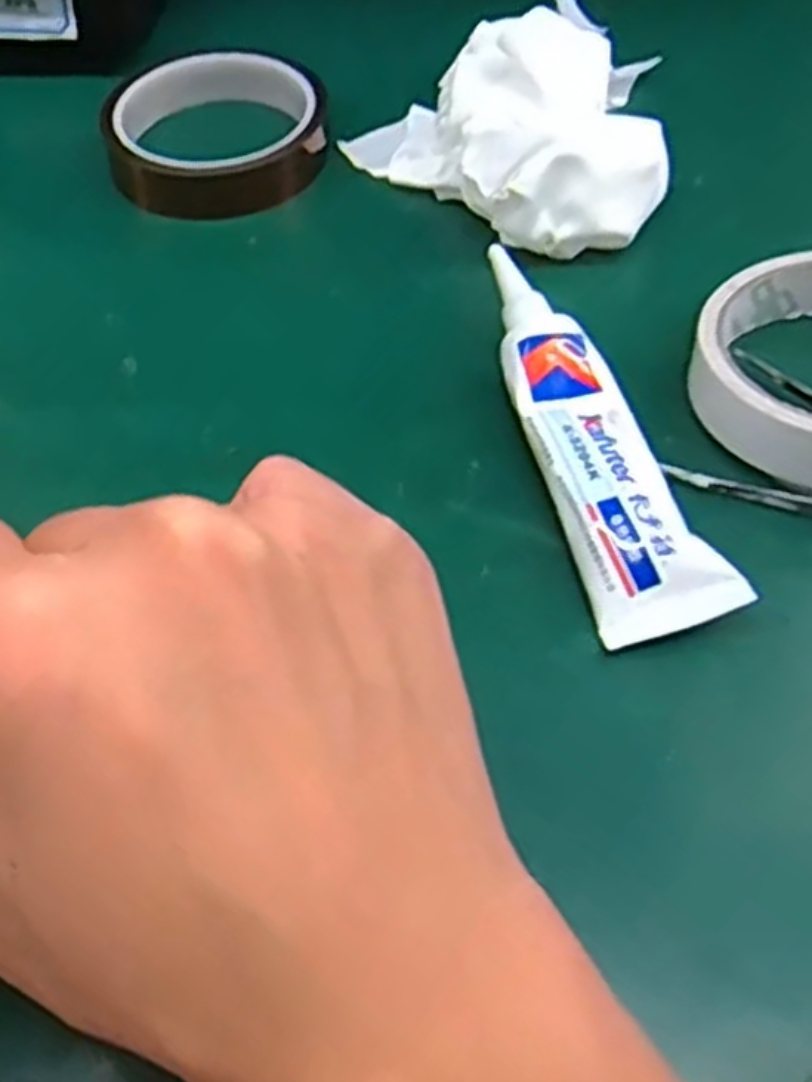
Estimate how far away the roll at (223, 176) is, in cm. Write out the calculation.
Edge pixels: (102, 135), (328, 135)
Actual span ~ 9.2 cm
Apparent span = 328 - 102 = 226 px
Focal length ~ 990 px
Distance from the camera = focal length * actual span / apparent span = 990 * 9.2 / 226 = 40.3 cm
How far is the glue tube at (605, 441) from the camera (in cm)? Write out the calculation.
Edge pixels: (498, 244), (645, 643)
Actual span ~ 12.7 cm
Apparent span = sqrt((645 - 498)**2 + (643 - 244)**2) = 425 px
Distance from the camera = focal length * actual span / apparent span = 990 * 12.7 / 425 = 29.6 cm
